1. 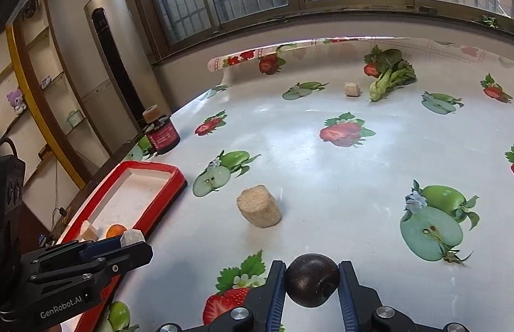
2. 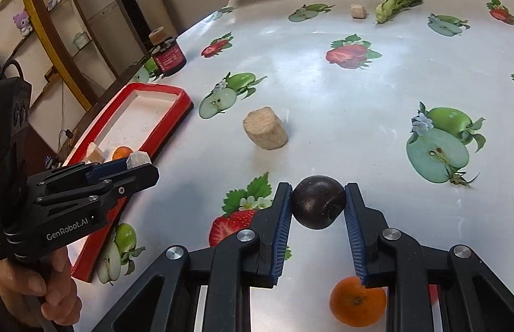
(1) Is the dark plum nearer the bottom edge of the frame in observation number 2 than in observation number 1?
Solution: no
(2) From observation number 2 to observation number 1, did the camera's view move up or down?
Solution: up
